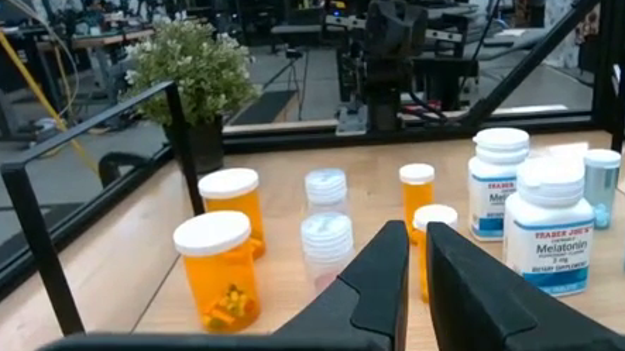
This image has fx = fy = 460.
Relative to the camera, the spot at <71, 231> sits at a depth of 56.3 cm.
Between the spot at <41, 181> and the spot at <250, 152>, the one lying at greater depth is the spot at <41, 181>.
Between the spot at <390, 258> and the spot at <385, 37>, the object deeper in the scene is the spot at <385, 37>.
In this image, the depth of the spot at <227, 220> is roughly 29.7 cm.
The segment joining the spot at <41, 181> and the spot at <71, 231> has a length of 340.8 cm.
